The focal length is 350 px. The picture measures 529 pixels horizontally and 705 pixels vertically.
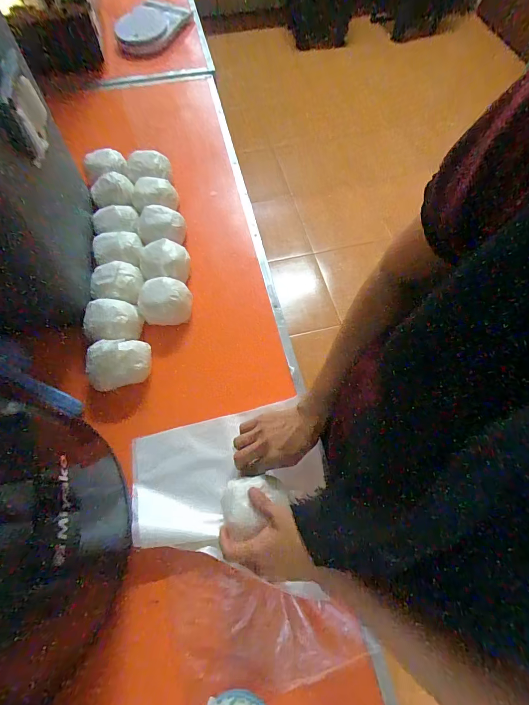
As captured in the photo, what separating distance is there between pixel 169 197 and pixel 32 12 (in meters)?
0.57

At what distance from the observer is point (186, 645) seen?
424mm

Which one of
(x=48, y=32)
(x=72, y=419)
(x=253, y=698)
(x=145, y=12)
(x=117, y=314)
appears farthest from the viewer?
(x=145, y=12)

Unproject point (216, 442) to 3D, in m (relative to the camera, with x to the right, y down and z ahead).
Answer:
(-0.071, 0.132, 0.509)

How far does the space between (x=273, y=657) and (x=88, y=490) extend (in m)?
0.31

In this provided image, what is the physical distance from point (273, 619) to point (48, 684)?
0.25 meters

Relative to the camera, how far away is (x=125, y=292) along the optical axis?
0.57 meters

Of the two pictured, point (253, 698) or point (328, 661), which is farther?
point (328, 661)

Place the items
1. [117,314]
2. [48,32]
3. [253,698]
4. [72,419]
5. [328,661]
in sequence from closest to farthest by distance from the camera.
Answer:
[253,698] → [328,661] → [72,419] → [117,314] → [48,32]

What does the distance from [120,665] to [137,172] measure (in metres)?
0.78

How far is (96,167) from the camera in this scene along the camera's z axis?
0.69 m

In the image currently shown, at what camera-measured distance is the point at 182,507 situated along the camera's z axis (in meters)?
0.47

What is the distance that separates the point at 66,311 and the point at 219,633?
1.636 feet

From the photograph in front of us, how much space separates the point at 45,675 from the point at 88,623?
0.175 feet

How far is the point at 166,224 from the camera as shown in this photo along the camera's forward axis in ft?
2.08

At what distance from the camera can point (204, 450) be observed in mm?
506

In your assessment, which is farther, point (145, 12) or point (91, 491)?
point (145, 12)

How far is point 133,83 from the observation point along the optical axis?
885mm

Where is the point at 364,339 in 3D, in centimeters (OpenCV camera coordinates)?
(11.0, -1.5, 38.6)

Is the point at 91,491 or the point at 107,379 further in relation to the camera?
the point at 107,379

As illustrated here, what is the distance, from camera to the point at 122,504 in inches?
18.26

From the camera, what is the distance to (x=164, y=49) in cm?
94.2

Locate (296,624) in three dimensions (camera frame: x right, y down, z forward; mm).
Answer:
(39, 332, 427)
